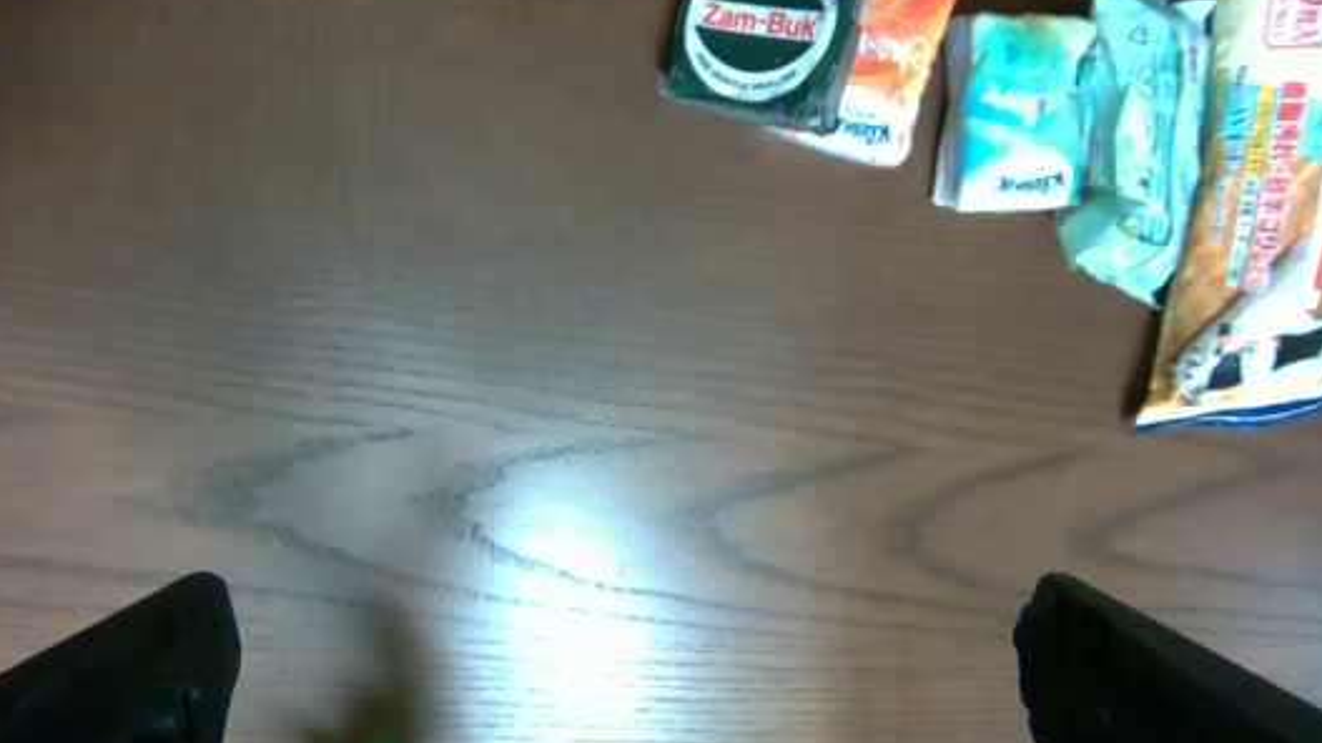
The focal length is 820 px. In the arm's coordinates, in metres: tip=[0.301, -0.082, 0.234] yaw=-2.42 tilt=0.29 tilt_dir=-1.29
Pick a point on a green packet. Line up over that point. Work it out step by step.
Green packet: pixel (773, 6)
Spot straight below the gripper: (540, 304)
Offset right in the image ≈ 0.079 m
Offset up in the image ≈ 0.110 m
Image right, in the arm's axes = (cos(yaw), sin(yaw)) = (cos(-2.42), sin(-2.42)) = (-0.751, -0.661)
Image up, in the arm's axes = (-sin(yaw), cos(yaw)) = (0.661, -0.751)
Move = offset right × image right + offset up × image up = 0.079 × (-0.751, -0.661) + 0.110 × (0.661, -0.751) = (0.013, -0.135) m
Goal = tip + move = (0.301, -0.082) + (0.013, -0.135) = (0.314, -0.217) m
Length of the move = √(0.013² + (-0.135)²) = 0.136 m
Lined up before the move (within 0.02 m)? 0.136 ≥ 0.02, so no
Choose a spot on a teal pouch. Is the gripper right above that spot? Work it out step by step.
Teal pouch: pixel (1125, 227)
Spot straight below the gripper: (540, 304)
Offset right in the image ≈ 0.214 m
Offset up in the image ≈ 0.037 m
Image right, in the arm's axes = (cos(yaw), sin(yaw)) = (cos(-2.42), sin(-2.42)) = (-0.751, -0.661)
Image up, in the arm's axes = (-sin(yaw), cos(yaw)) = (0.661, -0.751)
Move = offset right × image right + offset up × image up = 0.214 × (-0.751, -0.661) + 0.037 × (0.661, -0.751) = (-0.136, -0.169) m
Goal = tip + move = (0.301, -0.082) + (-0.136, -0.169) = (0.165, -0.251) m
Length of the move = √((-0.136)² + (-0.169)²) = 0.217 m
Lined up (within 0.02 m)? 0.217 ≥ 0.02, so no
